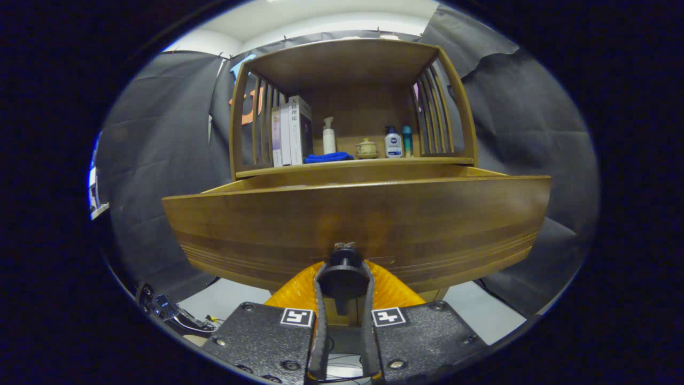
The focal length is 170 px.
(1) Which is nearer in depth, the drawer at pixel (x=357, y=224) or the surface at (x=477, y=164)?
Solution: drawer at pixel (x=357, y=224)
(2) Would you say the surface at (x=282, y=241) or the surface at (x=383, y=150) is farther from the camera?
Solution: surface at (x=383, y=150)
(3) Could you estimate how far the surface at (x=220, y=196) is from the camera, in centimetres? Just the number.
Solution: 14.5
(4) Is the surface at (x=247, y=206) more distant from the camera than 8 cm? Reply YES or NO.
Solution: YES.
(5) Please tell me the depth of the surface at (x=424, y=107) as seen from the camera. Measure in centimetres. Just the number.
Solution: 47.5
(6) What's the depth of the surface at (x=401, y=167) in this frame, in centimetres? Just the number.
Solution: 30.1
(7) What's the as-the-crow-flies distance from the surface at (x=220, y=196) to the drawer at pixel (x=357, y=224), in centimetres? Just the number.
Solution: 14.4
